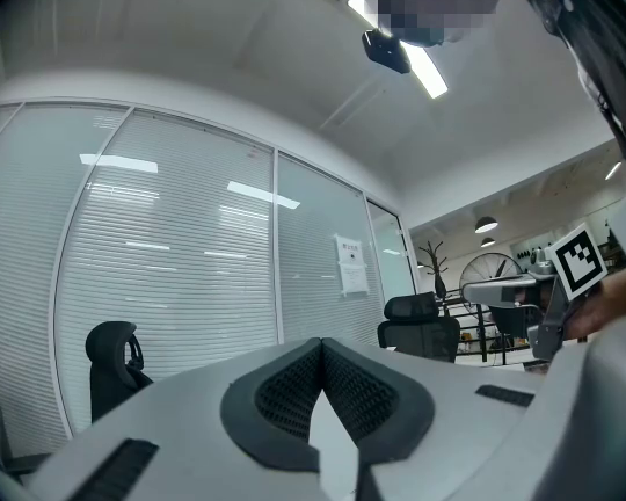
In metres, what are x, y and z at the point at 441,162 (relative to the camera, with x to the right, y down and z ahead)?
(1.966, -1.369, 2.170)

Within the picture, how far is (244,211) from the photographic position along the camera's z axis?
97.0 centimetres

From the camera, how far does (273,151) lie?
1.254 metres

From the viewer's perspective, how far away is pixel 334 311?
3.747 feet

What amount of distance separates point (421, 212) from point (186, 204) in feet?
9.040

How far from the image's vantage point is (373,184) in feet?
7.247

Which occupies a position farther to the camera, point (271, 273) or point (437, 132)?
point (437, 132)

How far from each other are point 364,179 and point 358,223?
2.607 ft

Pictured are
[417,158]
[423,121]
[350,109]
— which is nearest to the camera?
[350,109]

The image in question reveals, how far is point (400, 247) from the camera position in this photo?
2.258m

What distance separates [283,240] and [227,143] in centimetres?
78.8

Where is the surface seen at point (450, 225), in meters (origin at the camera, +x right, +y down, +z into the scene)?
(2.760, -0.513, 2.954)

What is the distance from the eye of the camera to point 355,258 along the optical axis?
4.776 ft

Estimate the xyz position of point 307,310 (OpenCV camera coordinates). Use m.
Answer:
(-0.033, 0.358, 1.019)

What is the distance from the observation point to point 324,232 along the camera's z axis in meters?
1.322

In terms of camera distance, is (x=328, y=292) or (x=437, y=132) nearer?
(x=328, y=292)

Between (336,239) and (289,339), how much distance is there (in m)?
0.819

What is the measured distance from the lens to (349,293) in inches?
50.59

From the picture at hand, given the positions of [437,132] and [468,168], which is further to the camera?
[437,132]

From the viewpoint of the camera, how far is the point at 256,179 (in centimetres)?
109.5

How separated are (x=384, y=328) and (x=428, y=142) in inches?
119.06

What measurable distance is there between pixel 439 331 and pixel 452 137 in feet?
9.809

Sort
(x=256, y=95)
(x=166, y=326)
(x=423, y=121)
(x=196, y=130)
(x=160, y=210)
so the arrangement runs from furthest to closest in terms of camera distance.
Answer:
(x=423, y=121)
(x=256, y=95)
(x=196, y=130)
(x=160, y=210)
(x=166, y=326)
